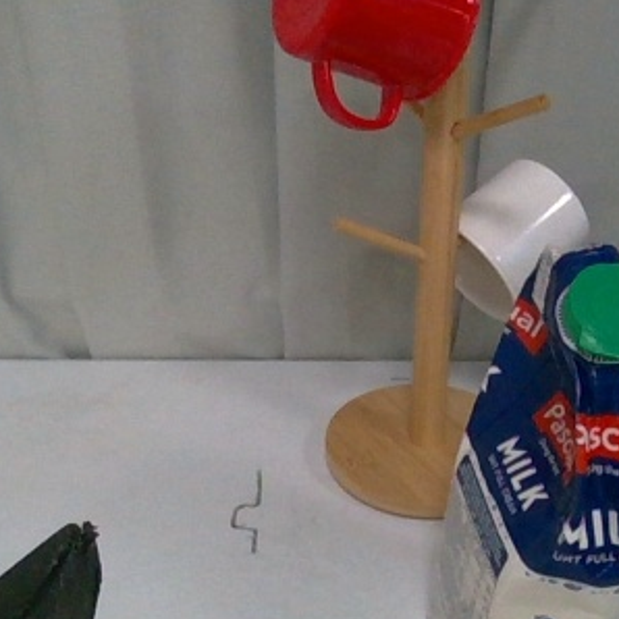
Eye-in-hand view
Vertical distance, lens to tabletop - 32.3 cm
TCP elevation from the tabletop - 25.2 cm
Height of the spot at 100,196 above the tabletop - 14.2 cm
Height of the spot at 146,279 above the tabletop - 7.9 cm
